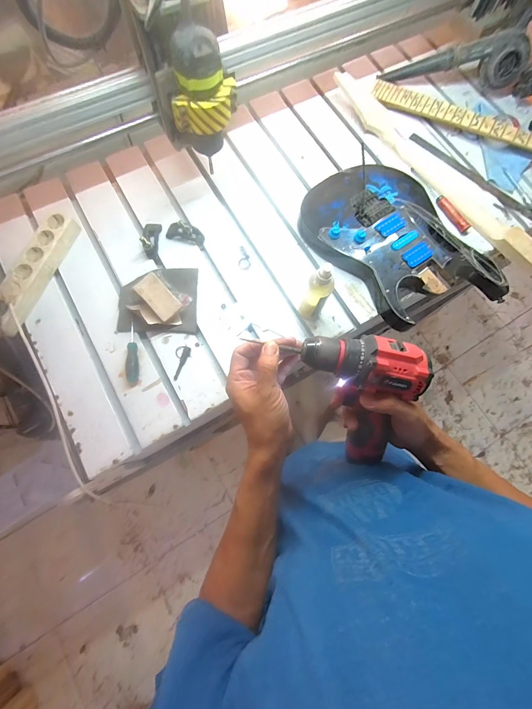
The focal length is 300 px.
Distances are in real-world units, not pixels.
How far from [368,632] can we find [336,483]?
0.702 ft

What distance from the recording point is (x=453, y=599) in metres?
0.188

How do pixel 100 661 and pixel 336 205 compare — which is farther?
pixel 100 661

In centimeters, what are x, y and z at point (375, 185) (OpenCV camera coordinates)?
(25.5, -39.2, 70.1)

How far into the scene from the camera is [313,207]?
67.3 centimetres

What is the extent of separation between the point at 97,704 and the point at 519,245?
1.948m

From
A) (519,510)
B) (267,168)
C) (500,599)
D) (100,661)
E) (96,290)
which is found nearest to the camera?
(500,599)

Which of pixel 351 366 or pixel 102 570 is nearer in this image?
pixel 351 366

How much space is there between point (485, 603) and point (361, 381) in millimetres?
196

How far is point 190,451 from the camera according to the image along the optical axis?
1296mm

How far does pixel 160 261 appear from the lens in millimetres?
690

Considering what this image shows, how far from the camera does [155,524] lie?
125.2 centimetres

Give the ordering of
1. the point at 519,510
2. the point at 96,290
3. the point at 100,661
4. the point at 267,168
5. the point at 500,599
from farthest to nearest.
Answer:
the point at 100,661
the point at 267,168
the point at 96,290
the point at 519,510
the point at 500,599

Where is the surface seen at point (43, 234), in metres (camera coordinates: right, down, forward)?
(-0.480, -0.259, 0.651)

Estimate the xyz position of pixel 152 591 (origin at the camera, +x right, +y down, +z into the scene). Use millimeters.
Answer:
(-446, 934, 1189)

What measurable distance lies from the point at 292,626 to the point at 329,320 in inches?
21.04

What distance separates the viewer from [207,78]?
1.534 ft

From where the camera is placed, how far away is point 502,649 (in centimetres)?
15.4

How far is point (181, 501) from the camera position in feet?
4.144

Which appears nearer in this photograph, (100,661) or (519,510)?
(519,510)

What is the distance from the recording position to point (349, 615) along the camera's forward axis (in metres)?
0.192

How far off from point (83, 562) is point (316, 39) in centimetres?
196.8

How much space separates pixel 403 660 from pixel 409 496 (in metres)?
0.176
